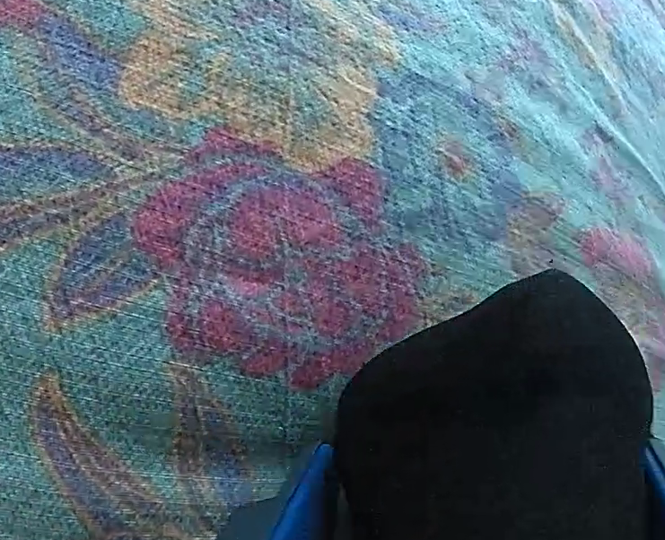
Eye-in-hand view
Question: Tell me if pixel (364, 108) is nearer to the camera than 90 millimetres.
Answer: no

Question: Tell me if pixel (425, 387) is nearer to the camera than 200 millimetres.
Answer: yes

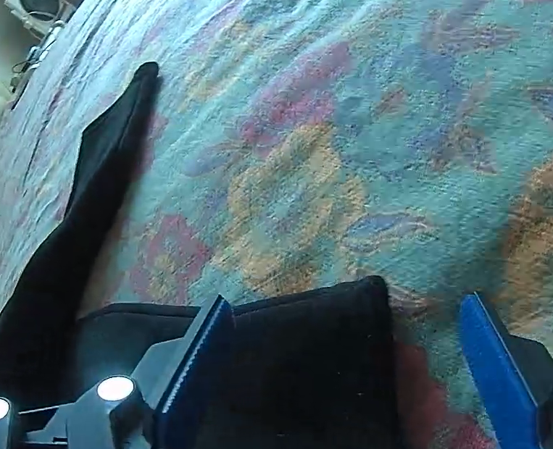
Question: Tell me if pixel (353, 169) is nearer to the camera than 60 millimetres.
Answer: no

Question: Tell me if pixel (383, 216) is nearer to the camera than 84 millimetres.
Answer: no

